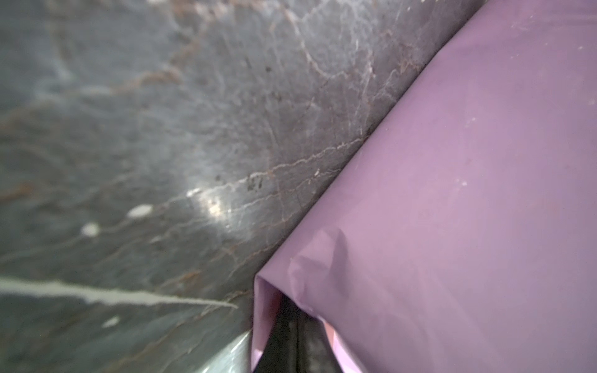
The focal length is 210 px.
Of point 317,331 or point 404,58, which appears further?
point 404,58

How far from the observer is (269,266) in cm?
7.3

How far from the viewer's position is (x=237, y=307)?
0.074 metres

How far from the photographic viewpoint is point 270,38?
0.149 ft

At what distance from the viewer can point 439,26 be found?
0.322ft

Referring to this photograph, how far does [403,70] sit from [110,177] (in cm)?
10.6

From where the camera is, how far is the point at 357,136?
3.40 inches

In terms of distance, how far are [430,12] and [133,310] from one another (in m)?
0.139

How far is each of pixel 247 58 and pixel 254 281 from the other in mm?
66

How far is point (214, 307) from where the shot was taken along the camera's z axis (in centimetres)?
6.5

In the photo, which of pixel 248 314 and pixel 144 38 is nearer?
pixel 144 38

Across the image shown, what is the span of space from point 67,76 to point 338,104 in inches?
2.44

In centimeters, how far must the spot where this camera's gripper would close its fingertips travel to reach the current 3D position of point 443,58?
12.6

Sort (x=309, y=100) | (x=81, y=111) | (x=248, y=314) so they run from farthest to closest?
(x=248, y=314) → (x=309, y=100) → (x=81, y=111)

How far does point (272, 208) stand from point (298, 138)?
0.022 m

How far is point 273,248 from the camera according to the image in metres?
0.076

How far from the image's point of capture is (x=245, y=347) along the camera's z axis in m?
0.089

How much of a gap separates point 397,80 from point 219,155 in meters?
0.083

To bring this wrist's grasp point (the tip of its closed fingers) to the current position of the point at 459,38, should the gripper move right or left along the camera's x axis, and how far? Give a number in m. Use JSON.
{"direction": "right", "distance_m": 0.083}

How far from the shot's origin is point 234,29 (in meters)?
0.040

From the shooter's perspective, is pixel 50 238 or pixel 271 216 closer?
pixel 50 238

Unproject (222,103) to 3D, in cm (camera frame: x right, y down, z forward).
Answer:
(-1.6, -1.4, 4.4)

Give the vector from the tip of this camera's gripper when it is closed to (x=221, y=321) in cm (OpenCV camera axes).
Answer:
(-2.5, -0.5, -2.4)

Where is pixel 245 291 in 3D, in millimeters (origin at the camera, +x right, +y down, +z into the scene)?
(-19, 38, 73)

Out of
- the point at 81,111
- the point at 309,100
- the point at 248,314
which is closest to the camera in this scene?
the point at 81,111

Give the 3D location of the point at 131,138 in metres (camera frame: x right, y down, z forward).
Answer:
(-0.028, -0.006, 0.035)
